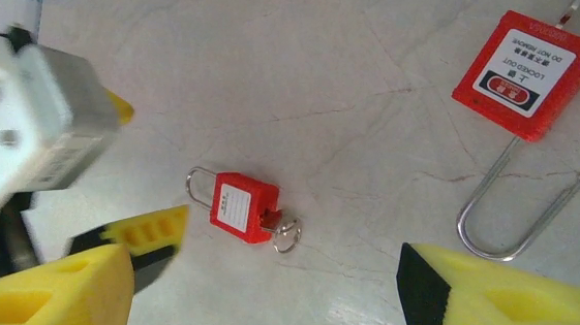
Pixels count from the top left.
Query: Suppose a caption reads 'the white printed label at (526, 65) appears on the right side of the padlock at (244, 209)'. Is the caption in error?
Result: no
Query: Should the photographer's focus distance for the white printed label at (526, 65) be set nearer or farther compared with that for the padlock at (244, 209)?
Result: nearer
Query: For a person standing opposite the camera and facing it, which side of the white printed label at (526, 65) is the padlock at (244, 209) on from their point of view, right or left?
Result: right
Query: In pixel coordinates with the origin at the top-left and y increasing downward, which has the larger y value: the white printed label at (526, 65) or the padlock at (244, 209)?
Result: the padlock
